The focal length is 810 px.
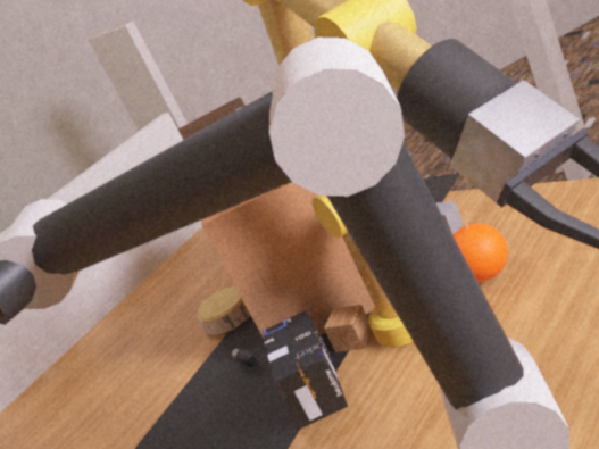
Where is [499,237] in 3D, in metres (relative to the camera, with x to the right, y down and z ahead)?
(0.255, 0.016, 1.035)

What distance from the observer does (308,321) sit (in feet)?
3.315

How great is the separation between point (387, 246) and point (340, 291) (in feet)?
1.947

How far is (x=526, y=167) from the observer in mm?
574

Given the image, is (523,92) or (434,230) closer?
(434,230)

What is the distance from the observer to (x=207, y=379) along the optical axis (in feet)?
3.745

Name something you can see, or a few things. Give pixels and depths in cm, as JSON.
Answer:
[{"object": "box", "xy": [304, 369], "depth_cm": 92.4}, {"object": "block", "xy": [348, 329], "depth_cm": 103.1}, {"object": "can", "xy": [223, 312], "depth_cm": 121.9}]

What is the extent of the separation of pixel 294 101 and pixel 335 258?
63.6 centimetres

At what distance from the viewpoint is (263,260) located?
3.482 feet

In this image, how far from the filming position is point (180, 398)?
3.701ft

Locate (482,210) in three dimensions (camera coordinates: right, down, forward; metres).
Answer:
(0.277, -0.021, 1.226)

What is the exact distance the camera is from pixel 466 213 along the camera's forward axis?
1241 millimetres

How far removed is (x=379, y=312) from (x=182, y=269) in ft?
1.959

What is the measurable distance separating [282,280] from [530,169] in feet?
1.797

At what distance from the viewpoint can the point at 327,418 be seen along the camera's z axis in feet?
3.119

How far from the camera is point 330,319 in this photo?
1.055 meters
